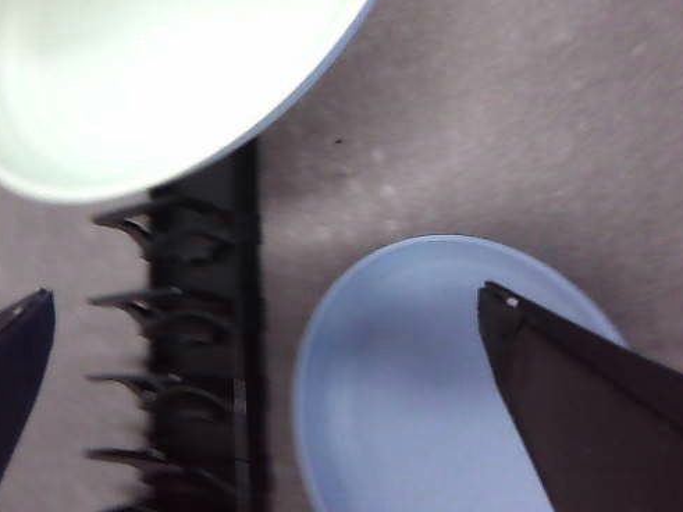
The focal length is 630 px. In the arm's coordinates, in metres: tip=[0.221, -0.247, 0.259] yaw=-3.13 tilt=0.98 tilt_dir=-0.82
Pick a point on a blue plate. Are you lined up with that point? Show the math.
Blue plate: at (404, 427)
Where the gripper would land, going straight down: (643, 345)
Gap right in the image ≈ -0.132 m
Gap up in the image ≈ -0.041 m
Image right, in the arm's axes = (cos(yaw), sin(yaw)) = (cos(-3.13), sin(-3.13)) = (-1.000, -0.012)
Image up, in the arm's axes = (-sin(yaw), cos(yaw)) = (0.012, -1.000)
Move = gap right * image right + gap up * image up = -0.132 * (-1.000, -0.012) + (-0.041) * (0.012, -1.000) = (0.132, 0.043) m
Target = tip + move = (0.221, -0.247) + (0.132, 0.043) = (0.353, -0.204) m
Length of the move = sqrt(0.132^2 + 0.043^2) = 0.139 m
Lined up (within 0.02 m)? 0.139 >= 0.02, so no
